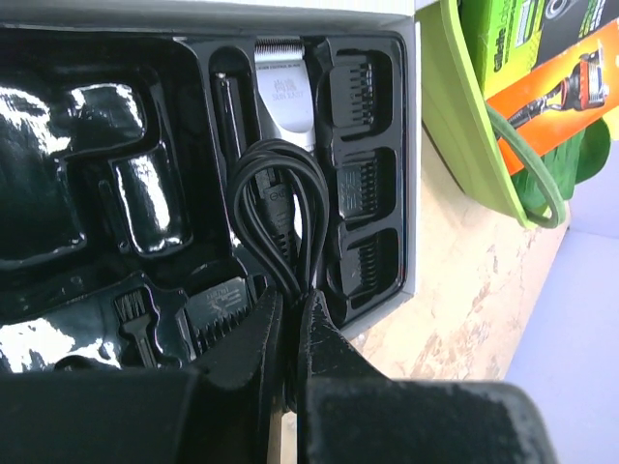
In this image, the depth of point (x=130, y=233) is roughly 19.0 cm.
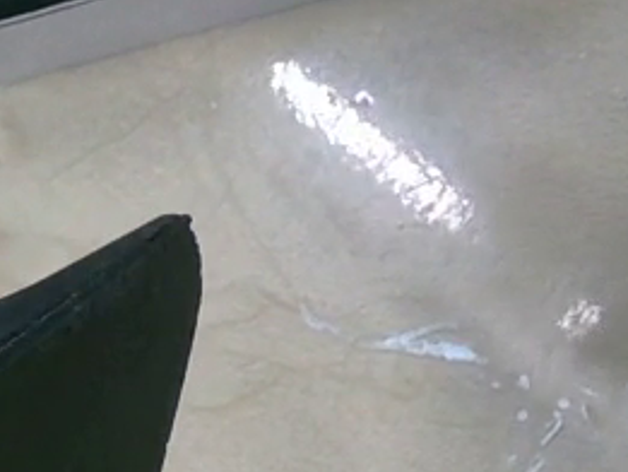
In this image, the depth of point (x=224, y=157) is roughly 24.5 cm.
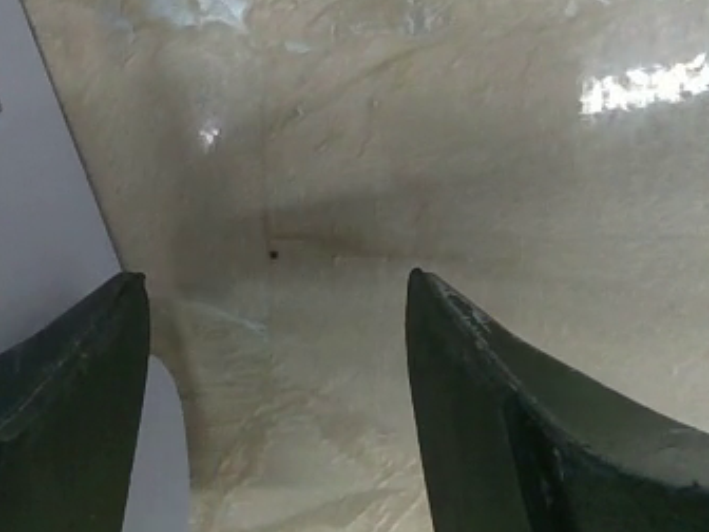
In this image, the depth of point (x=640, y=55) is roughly 14.1 cm.
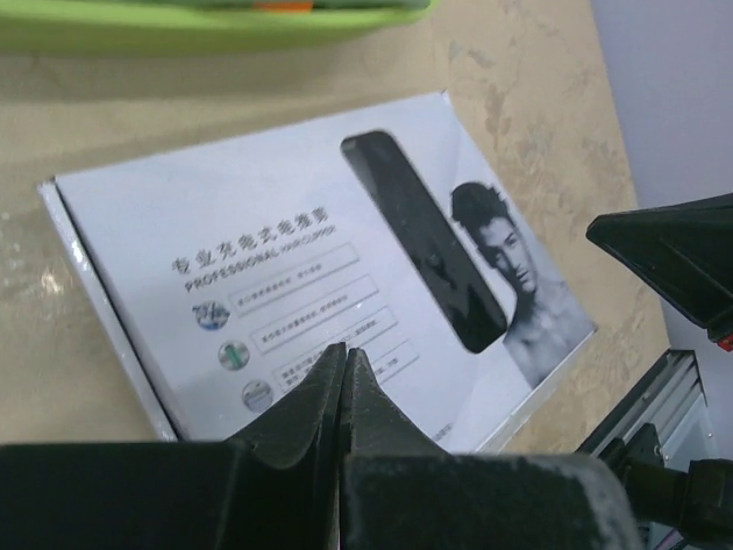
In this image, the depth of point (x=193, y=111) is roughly 29.0 cm.
